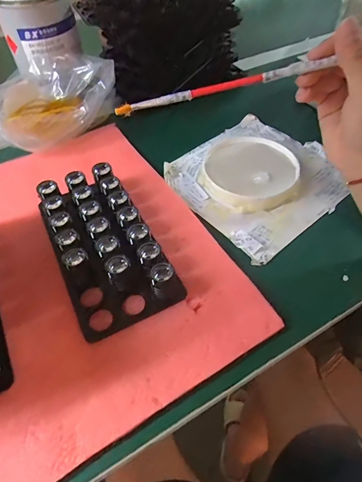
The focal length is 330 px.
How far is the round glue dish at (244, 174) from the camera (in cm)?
42.2
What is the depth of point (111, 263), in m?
0.315
